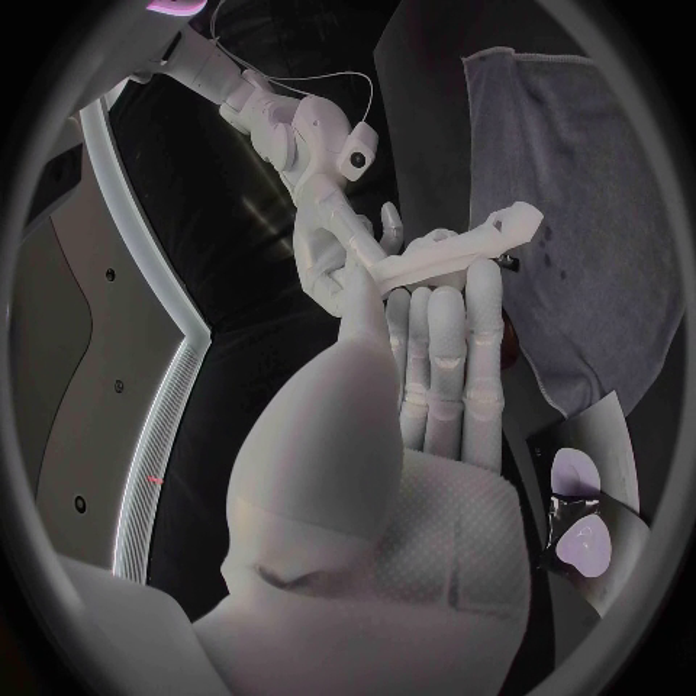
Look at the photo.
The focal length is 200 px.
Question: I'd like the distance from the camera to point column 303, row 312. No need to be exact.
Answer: 117 cm.

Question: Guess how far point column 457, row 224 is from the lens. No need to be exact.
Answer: 31 cm.

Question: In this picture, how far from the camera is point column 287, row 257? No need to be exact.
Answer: 105 cm.

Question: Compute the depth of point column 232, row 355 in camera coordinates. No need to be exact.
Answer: 116 cm.

